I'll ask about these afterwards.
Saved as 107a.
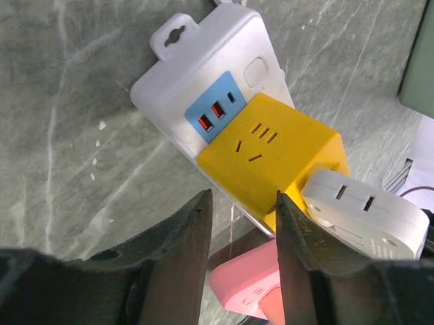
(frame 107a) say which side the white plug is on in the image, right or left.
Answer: right
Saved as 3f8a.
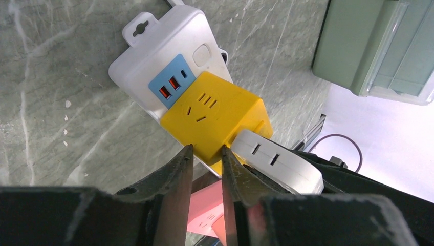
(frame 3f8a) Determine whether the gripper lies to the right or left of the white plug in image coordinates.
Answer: left
